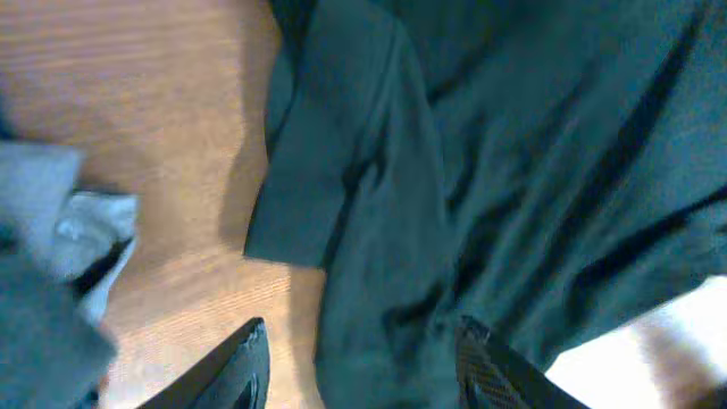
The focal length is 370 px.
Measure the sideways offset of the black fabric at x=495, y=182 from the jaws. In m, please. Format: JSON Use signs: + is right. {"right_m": 0.114}
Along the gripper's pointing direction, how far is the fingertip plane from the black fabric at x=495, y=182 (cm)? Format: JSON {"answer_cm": 22.6}
